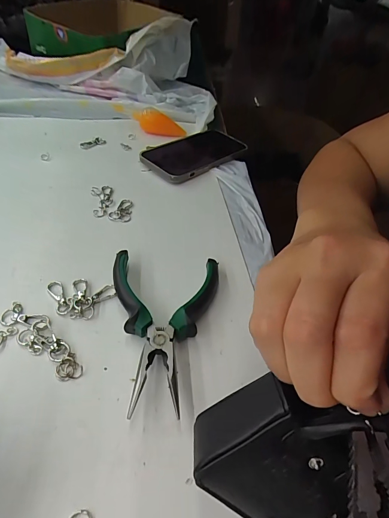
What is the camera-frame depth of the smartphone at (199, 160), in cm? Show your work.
Opposite edges: (151, 170), (240, 141)
Actual size parallel to the image plane: about 13.7 cm
Size in the image = sqrt((240 - 151)^2 + (170 - 141)^2) = 94 px
Focal length: about 330 px
Depth = focal length * actual size / size in the image = 330 * 13.7 / 94 = 48.1 cm
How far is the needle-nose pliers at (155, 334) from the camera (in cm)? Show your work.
Opposite edges: (127, 250), (127, 418)
Actual size parallel to the image plane: about 13.8 cm
Size in the image = 418 - 250 = 168 px
Depth = focal length * actual size / size in the image = 330 * 13.8 / 168 = 27.1 cm
